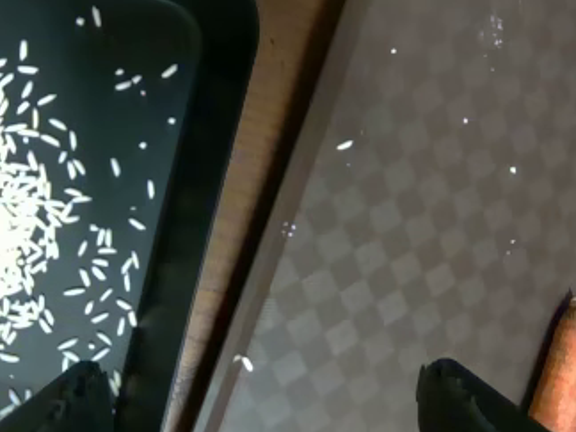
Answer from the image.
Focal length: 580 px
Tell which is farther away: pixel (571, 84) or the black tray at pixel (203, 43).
Pixel (571, 84).

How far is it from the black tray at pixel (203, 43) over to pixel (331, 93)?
5.4 centimeters.

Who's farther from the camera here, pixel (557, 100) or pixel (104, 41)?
Pixel (557, 100).

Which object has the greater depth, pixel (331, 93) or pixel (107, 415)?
Pixel (331, 93).

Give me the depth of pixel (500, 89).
25.2 centimeters.

